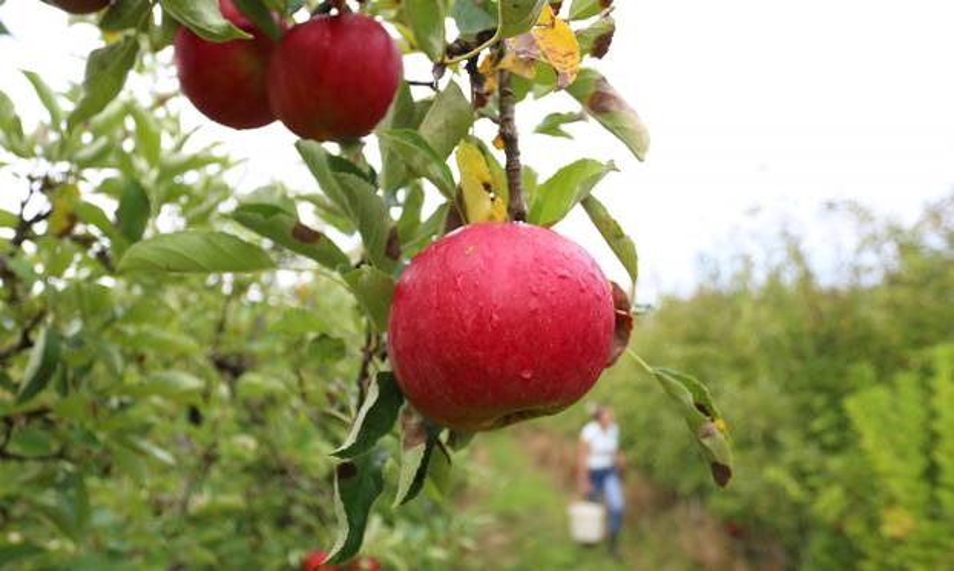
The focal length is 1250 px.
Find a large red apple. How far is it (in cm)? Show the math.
Pixel: (499, 326)
Endpoints: (393, 363), (609, 287)
Span in pixels = sqrt((609 - 393)^2 + (363 - 287)^2) = 229 px
Physical span: about 8.4 cm
Distance = focal length * physical span / span in pixels = 1250 * 8.4 / 229 = 45.9 cm
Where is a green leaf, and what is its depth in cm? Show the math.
Pixel: (195, 254)
Endpoints: (120, 260), (267, 255)
Span in pixels = sqrt((267 - 120)^2 + (260 - 255)^2) = 147 px
Physical span: about 6.3 cm
Distance = focal length * physical span / span in pixels = 1250 * 6.3 / 147 = 53.6 cm
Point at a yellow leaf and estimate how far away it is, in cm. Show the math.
Pixel: (476, 184)
Endpoints: (465, 141), (485, 221)
Span in pixels = sqrt((485 - 465)^2 + (221 - 141)^2) = 82 px
Physical span: about 3.3 cm
Distance = focal length * physical span / span in pixels = 1250 * 3.3 / 82 = 50.3 cm
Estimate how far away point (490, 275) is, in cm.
45.3
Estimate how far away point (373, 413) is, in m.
0.478
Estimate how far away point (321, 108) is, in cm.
51.6
